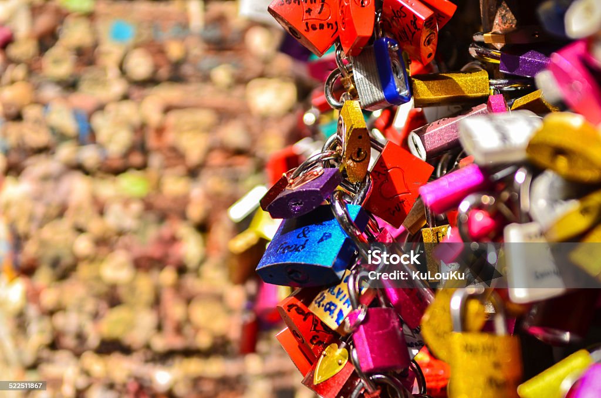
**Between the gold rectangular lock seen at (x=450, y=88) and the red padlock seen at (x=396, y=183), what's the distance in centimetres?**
5.2

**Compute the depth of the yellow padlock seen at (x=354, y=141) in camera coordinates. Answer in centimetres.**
39.7

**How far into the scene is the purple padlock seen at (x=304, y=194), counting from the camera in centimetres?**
37.9

